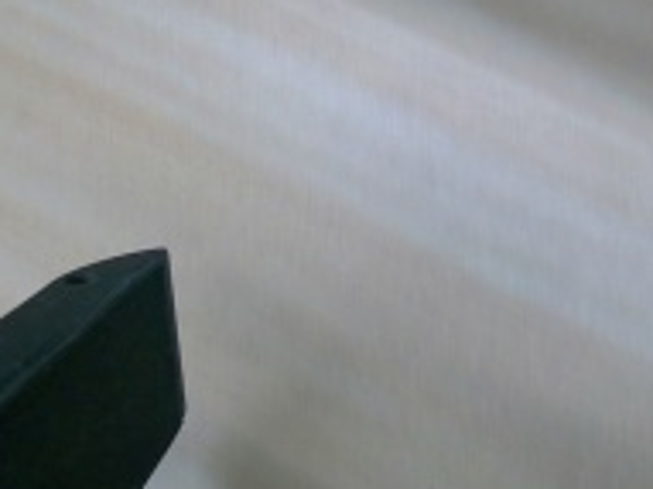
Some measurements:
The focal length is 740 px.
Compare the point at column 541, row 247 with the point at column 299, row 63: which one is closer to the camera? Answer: The point at column 541, row 247 sits closer.
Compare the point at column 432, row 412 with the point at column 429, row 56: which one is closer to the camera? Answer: The point at column 432, row 412 sits closer.
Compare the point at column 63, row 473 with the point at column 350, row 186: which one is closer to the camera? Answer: The point at column 63, row 473 sits closer.
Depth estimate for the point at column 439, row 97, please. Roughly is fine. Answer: About 0.13 m.
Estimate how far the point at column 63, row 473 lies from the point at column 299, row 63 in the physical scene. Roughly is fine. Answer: Somewhere around 0.09 m.
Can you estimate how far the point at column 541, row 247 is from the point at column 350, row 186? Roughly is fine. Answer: It's about 0.03 m.
